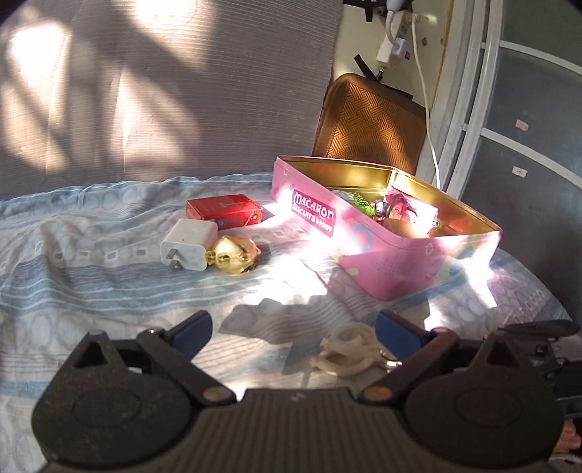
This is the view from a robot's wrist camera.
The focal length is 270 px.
To get the white charger plug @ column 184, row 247 centred in the shot as soon as possible, should the camera turn left or right?
A. right
B. left
B
Pushing it toward the image centre, which direction does the white charger plug go: right or left?
A. right
B. left
A
